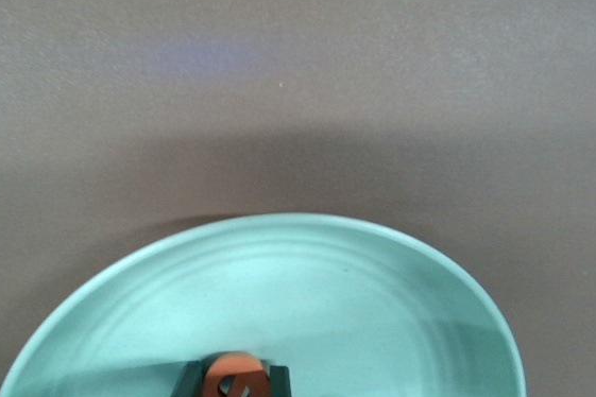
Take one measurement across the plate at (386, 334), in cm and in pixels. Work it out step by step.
Physical span ~ 16.8 cm
Edges: (36, 331), (520, 360)
Span in the image = sqrt((520 - 36)**2 + (360 - 331)**2) = 485 px
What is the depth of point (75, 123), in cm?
13.2
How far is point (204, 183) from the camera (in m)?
0.14
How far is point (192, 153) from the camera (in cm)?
14.0
